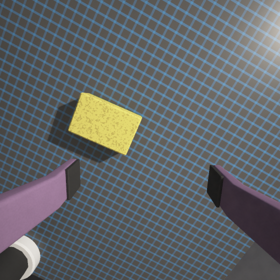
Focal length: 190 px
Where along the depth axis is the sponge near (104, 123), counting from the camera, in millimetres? Along the camera's viewing axis, the sponge near (104, 123) is 275 mm out.
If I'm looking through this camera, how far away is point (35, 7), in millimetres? The distance from the camera to point (35, 7) is 285 mm.
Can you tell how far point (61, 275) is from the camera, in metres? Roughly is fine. Relative to the camera, point (61, 275) sits at a depth of 0.38 m.
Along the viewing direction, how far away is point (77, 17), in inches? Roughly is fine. The range from the camera to point (77, 17) is 11 in.
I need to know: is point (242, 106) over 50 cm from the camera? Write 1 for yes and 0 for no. 0
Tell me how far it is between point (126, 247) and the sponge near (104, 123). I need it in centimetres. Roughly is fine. The direct distance between point (126, 247) and the sponge near (104, 123) works out to 24 cm.
